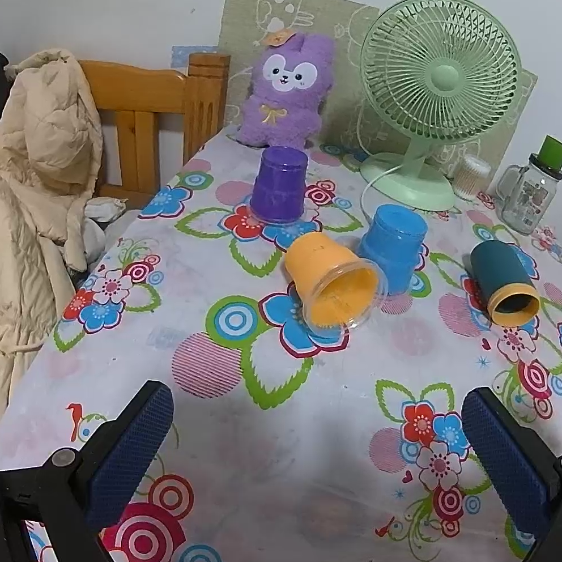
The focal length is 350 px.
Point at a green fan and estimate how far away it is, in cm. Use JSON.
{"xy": [434, 88], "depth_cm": 36.5}
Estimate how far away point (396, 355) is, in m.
0.31
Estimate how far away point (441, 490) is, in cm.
22.0
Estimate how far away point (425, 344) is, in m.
0.32
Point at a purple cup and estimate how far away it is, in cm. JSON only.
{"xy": [277, 184], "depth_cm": 37.7}
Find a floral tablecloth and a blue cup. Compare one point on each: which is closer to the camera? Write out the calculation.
Floral tablecloth: pixel (254, 416), depth ≈ 24.0 cm
Blue cup: pixel (395, 247), depth ≈ 32.7 cm
Comparison: 24.0 < 32.7
Closer: floral tablecloth
